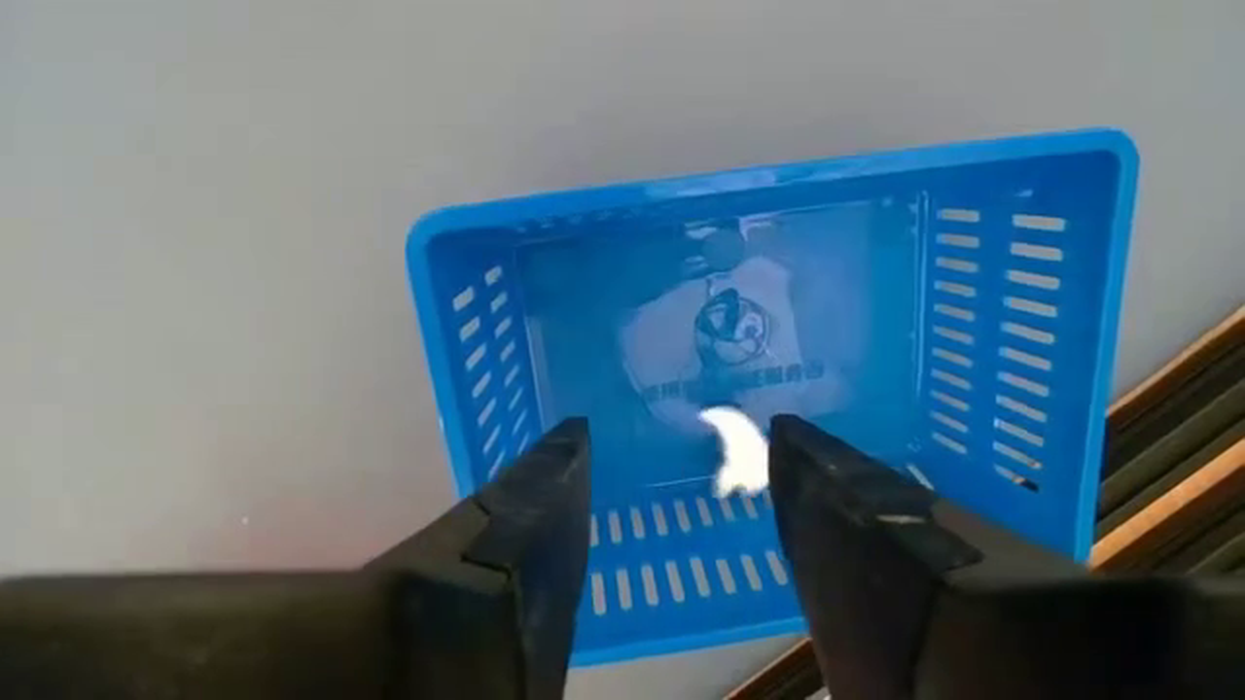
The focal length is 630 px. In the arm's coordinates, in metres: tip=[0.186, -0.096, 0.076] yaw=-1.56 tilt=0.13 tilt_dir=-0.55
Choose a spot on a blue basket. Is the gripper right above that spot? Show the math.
Blue basket: at (870, 292)
Going straight down, the gripper lands at: (631, 343)
Gap right in the image ≈ 0.073 m
Gap up in the image ≈ 0.015 m
Image right, in the arm's axes = (cos(yaw), sin(yaw)) = (cos(-1.56), sin(-1.56)) = (0.011, -1.000)
Image up, in the arm's axes = (-sin(yaw), cos(yaw)) = (1.000, 0.011)
Move = gap right × image right + gap up × image up = 0.073 × (0.011, -1.000) + 0.015 × (1.000, 0.011) = (0.016, -0.073) m
Goal = tip + move = (0.186, -0.096) + (0.016, -0.073) = (0.202, -0.169) m
Length of the move = √(0.016² + (-0.073)²) = 0.075 m
Lined up (within 0.02 m)? 0.075 ≥ 0.02, so no
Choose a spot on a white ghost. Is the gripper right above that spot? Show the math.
White ghost: at (746, 446)
Going straight down, the gripper lands at: (631, 343)
Gap right in the image ≈ 0.037 m
Gap up in the image ≈ -0.033 m
Image right, in the arm's axes = (cos(yaw), sin(yaw)) = (cos(-1.56), sin(-1.56)) = (0.011, -1.000)
Image up, in the arm's axes = (-sin(yaw), cos(yaw)) = (1.000, 0.011)
Move = gap right × image right + gap up × image up = 0.037 × (0.011, -1.000) + (-0.033) × (1.000, 0.011) = (-0.033, -0.037) m
Goal = tip + move = (0.186, -0.096) + (-0.033, -0.037) = (0.153, -0.133) m
Length of the move = √((-0.033)² + (-0.037)²) = 0.050 m
Lined up (within 0.02 m)? 0.050 ≥ 0.02, so no
